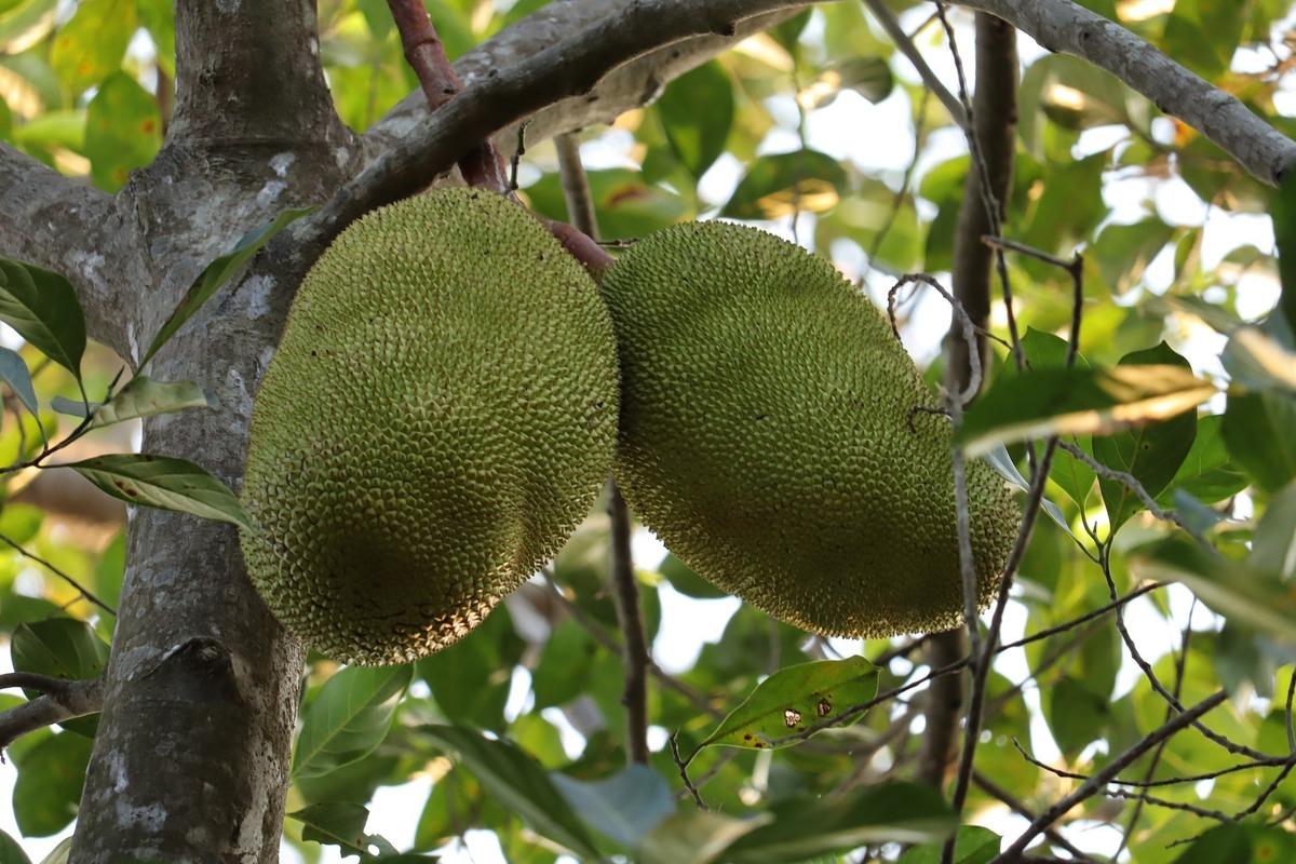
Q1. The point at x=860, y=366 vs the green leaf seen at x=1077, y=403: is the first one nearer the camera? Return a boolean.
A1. False

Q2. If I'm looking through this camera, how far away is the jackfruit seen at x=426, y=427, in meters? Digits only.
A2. 1.429

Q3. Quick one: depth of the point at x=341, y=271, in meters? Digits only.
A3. 1.564

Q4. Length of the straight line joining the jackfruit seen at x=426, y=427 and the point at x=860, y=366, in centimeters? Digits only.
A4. 42.6

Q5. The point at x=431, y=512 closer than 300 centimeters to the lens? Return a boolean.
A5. True

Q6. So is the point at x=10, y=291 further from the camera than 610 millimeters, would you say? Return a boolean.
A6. True

